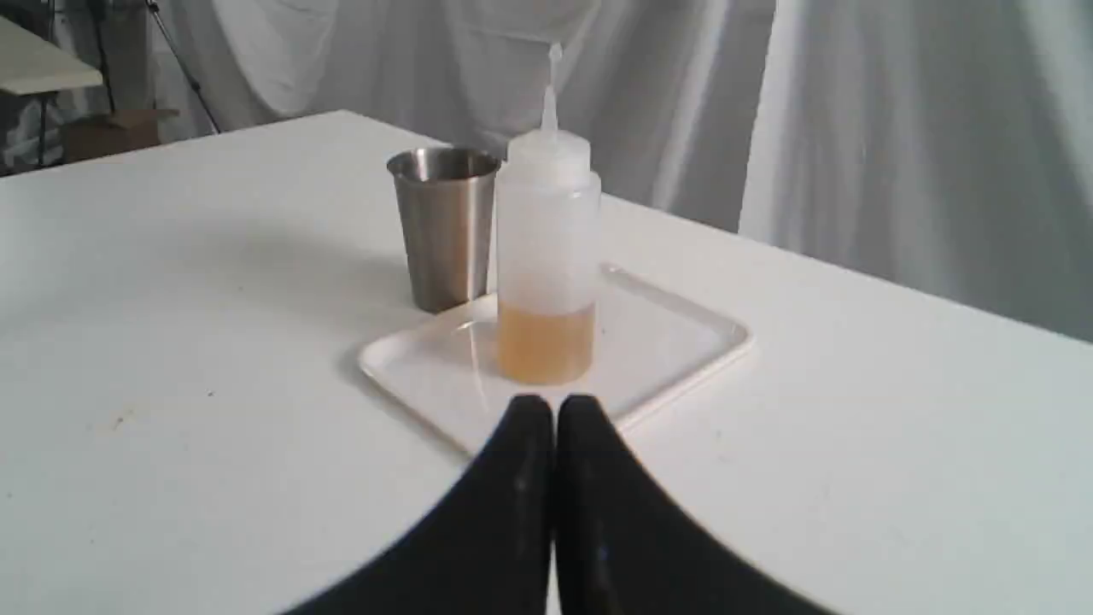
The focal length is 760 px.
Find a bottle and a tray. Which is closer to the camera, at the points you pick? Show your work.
Bottle: pixel (548, 182), depth ≈ 48.5 cm
Tray: pixel (666, 342), depth ≈ 61.2 cm
Compare the depths: 48.5 < 61.2
Answer: bottle
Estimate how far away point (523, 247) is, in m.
0.50
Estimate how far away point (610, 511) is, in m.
0.08
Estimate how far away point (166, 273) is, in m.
0.66
